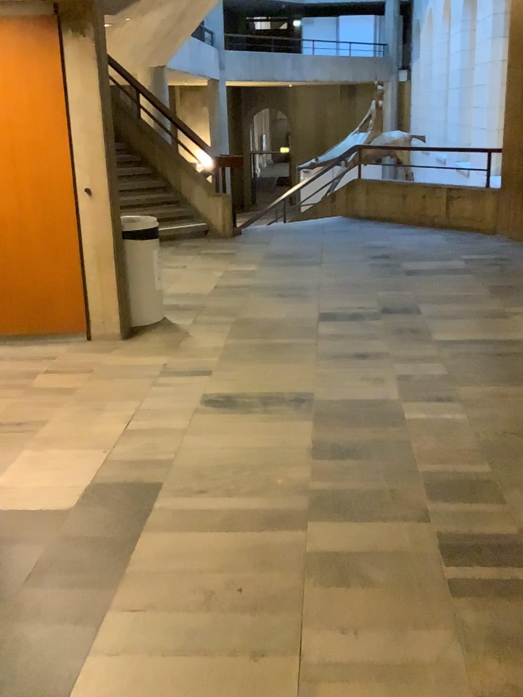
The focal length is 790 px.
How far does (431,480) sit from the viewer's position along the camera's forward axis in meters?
3.18

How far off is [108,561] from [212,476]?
0.69 meters

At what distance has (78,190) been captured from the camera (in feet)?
16.2

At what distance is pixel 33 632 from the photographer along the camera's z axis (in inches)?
92.5

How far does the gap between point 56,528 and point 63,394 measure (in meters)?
1.40

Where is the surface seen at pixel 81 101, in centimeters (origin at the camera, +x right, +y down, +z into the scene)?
(-110, -152, 484)

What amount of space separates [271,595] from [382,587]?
35 centimetres

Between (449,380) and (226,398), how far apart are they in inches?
48.0

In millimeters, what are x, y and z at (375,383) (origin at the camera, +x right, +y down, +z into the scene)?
(616, 191, 4256)

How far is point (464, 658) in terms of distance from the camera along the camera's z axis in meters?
2.16

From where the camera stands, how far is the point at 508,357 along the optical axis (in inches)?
181

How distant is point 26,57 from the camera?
4.75 meters

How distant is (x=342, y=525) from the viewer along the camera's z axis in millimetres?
2877

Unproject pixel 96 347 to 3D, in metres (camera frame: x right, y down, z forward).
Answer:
(-1.04, -0.01, 5.02)

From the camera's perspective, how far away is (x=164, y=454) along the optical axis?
3513 millimetres

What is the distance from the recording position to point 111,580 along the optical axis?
8.53ft
